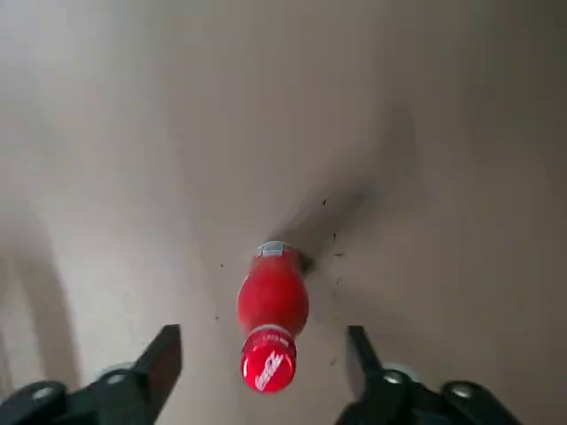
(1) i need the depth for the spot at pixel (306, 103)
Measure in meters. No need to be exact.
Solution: around 0.33 m
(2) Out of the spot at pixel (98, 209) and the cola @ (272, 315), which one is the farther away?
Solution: the spot at pixel (98, 209)
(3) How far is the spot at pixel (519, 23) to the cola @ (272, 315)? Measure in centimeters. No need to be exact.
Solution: around 35 cm
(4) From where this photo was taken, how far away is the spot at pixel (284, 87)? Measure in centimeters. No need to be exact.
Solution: around 33 cm
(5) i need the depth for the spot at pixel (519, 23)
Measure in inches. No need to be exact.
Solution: around 13 in
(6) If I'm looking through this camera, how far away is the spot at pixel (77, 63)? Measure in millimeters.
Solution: around 326 mm
